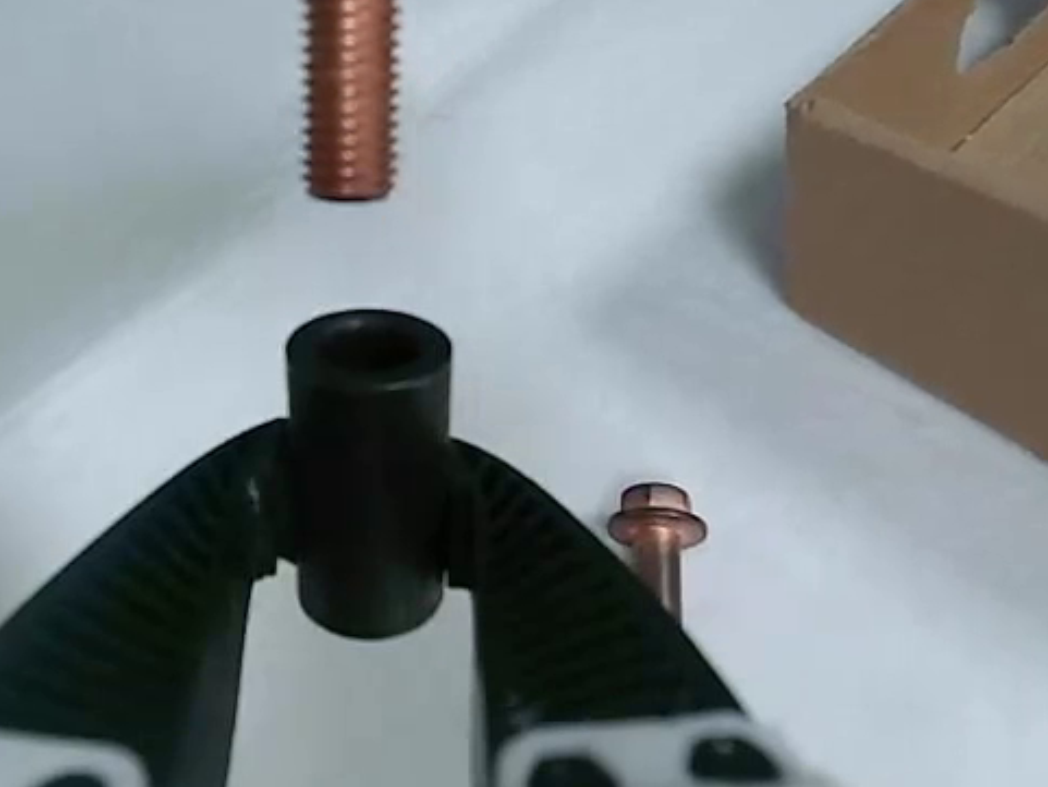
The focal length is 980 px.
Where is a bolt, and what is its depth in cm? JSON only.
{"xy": [349, 38], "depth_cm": 9.2}
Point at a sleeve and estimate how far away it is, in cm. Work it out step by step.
Position in the image: (369, 463)
Endpoints: (342, 634), (386, 312)
Size in the image = sqrt((386 - 342)^2 + (634 - 312)^2) = 325 px
Real size: about 4.4 cm
Distance = focal length * real size / size in the image = 980 * 4.4 / 325 = 13.3 cm
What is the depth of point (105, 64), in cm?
40.4
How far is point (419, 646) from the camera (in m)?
0.215
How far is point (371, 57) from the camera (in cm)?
9.3
